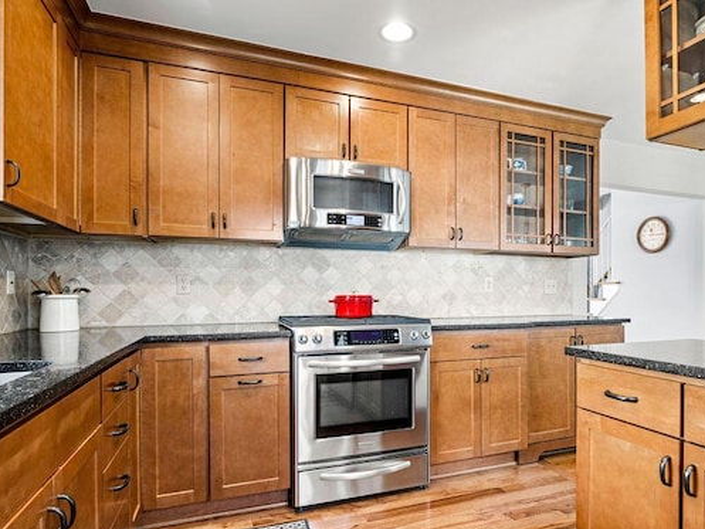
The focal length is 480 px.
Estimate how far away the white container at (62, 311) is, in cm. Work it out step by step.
Endpoints: (39, 313), (79, 313)
Actual span ≈ 19.2 cm
Span in pixels = 79 − 39 = 40 px
Distance from the camera = focal length × actual span / span in pixels = 480 × 19.2 / 40 = 230.4 cm
